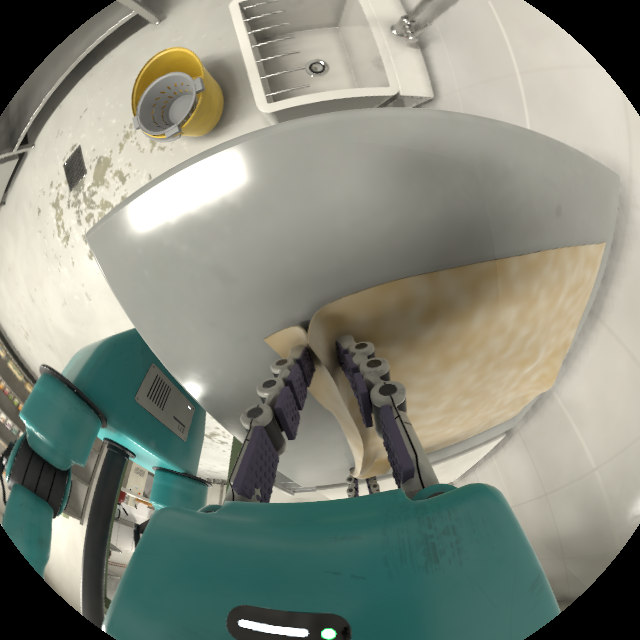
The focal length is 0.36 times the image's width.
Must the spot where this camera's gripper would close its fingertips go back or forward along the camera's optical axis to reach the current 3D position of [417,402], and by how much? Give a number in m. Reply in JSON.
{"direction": "forward", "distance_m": 0.080}

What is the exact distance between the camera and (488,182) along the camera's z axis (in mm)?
97

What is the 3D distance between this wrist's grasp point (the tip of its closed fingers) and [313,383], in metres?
0.048

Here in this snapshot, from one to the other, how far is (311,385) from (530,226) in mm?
226

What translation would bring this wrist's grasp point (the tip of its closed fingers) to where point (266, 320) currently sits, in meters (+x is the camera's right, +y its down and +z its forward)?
(-0.039, -0.029, 0.003)

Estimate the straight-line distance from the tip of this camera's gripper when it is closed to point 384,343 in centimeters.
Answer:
5.1

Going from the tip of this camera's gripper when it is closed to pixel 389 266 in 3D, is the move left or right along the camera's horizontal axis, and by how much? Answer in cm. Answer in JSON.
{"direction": "right", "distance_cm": 3.9}

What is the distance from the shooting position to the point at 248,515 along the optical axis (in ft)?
0.119

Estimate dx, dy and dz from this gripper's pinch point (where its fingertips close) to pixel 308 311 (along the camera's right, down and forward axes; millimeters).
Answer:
(-11, -35, 1)

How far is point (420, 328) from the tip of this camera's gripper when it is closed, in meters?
0.078

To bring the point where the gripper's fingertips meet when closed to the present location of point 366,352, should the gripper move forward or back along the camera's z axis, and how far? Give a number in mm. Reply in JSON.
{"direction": "back", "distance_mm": 20}

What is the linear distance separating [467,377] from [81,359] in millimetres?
642

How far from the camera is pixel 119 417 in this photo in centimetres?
27.1

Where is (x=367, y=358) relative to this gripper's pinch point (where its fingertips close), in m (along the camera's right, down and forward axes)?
(0.024, -0.008, -0.021)

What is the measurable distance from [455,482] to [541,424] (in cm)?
79.1

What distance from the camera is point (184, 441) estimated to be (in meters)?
0.421

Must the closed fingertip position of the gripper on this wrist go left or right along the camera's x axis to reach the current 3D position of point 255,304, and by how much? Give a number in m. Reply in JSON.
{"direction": "left", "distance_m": 0.044}

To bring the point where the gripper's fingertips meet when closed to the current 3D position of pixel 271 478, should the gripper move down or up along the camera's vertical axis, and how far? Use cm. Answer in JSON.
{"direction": "down", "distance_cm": 3.4}

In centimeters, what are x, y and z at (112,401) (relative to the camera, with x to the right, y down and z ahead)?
(-37.2, 14.6, 27.1)

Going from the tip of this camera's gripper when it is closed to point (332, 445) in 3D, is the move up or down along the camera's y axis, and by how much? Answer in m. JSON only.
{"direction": "down", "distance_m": 0.142}
